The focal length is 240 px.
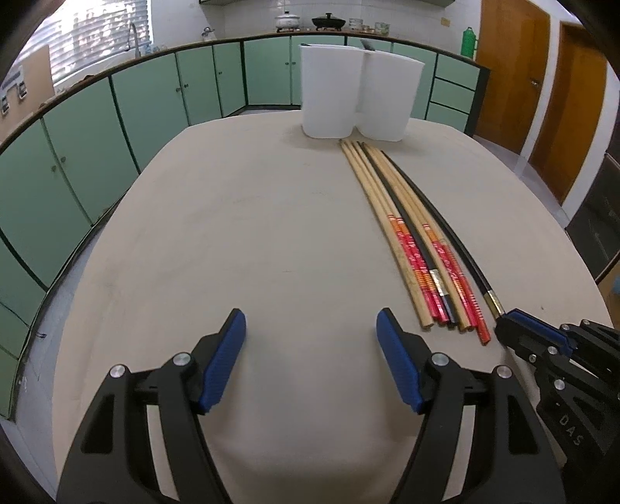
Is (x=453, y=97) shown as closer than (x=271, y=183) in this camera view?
No

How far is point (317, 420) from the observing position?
0.304ft

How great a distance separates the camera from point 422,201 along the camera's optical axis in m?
0.198

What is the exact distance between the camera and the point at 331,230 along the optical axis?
17.1cm

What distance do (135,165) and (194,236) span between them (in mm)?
1362

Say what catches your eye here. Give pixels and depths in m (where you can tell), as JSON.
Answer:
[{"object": "green flask", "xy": [468, 42]}, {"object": "beige round table", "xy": [232, 232], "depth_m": 0.170}, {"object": "black wok", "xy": [328, 21]}, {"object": "silver pot", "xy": [286, 20]}]

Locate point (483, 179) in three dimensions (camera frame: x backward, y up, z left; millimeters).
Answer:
(-238, 97, -221)

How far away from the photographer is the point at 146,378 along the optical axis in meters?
0.065

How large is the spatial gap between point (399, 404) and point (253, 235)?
14.2 cm

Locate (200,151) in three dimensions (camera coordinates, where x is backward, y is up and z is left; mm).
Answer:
(-268, 136, 146)

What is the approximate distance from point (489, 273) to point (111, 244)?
0.325 m

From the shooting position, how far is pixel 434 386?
0.209ft

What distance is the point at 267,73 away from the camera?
1667mm

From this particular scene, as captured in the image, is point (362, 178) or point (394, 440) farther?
point (362, 178)

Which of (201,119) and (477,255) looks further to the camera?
(201,119)

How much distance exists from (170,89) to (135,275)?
5.068 feet

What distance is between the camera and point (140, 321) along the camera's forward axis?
120 mm

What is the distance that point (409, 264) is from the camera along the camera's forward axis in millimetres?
149
